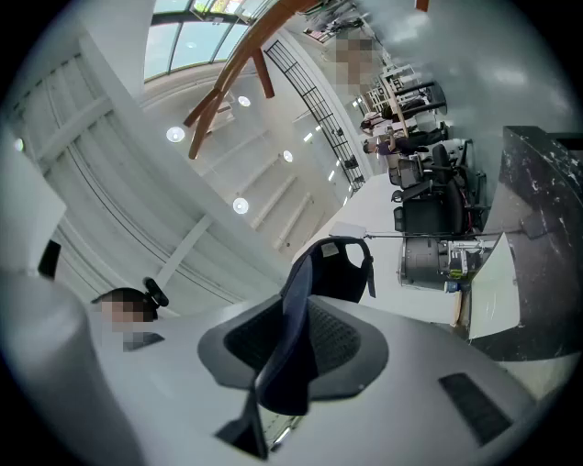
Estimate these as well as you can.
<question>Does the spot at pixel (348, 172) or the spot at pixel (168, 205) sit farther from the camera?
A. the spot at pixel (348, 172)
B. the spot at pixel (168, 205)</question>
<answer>A</answer>
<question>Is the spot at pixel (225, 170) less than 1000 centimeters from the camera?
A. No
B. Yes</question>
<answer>B</answer>
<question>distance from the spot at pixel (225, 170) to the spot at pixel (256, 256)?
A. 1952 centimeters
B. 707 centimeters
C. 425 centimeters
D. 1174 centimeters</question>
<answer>C</answer>
